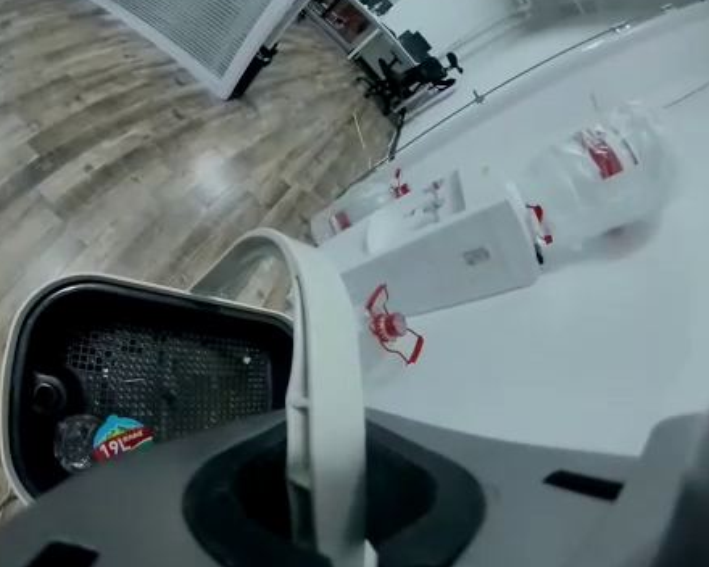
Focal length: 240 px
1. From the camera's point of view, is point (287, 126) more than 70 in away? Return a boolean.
False
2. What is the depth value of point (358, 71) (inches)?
Roughly 121.8 in from the viewpoint.
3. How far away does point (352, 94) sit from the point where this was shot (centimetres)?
Roughly 246.0 cm from the viewpoint.
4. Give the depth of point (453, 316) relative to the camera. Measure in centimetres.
72.9 cm from the camera.
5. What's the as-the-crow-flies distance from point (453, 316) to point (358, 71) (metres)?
It's about 4.127 m.
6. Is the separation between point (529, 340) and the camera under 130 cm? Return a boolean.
True
